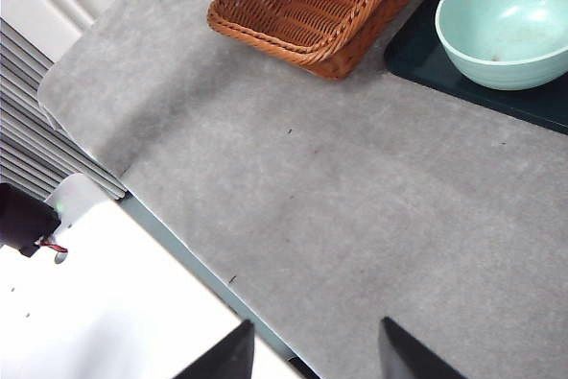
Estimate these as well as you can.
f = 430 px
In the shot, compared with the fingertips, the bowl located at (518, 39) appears higher.
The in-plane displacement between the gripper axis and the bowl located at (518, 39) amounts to 17 centimeters right and 9 centimeters up.
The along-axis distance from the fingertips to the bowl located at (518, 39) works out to 29 centimeters.
